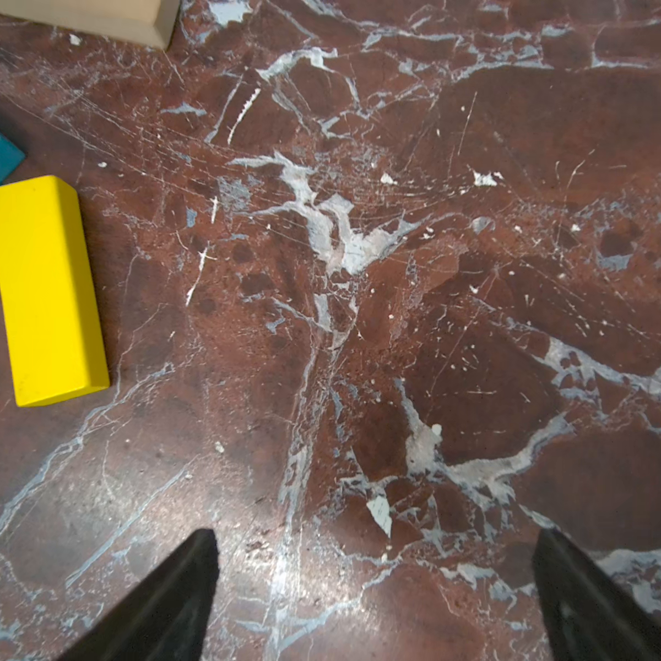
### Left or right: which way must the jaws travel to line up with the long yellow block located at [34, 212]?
left

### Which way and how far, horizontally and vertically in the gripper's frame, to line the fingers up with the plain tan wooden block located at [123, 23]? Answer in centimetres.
left: 13.0 centimetres / up: 13.4 centimetres

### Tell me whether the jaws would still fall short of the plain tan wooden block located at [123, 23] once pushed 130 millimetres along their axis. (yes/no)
yes

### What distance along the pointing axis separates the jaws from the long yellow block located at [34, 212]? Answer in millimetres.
104 millimetres

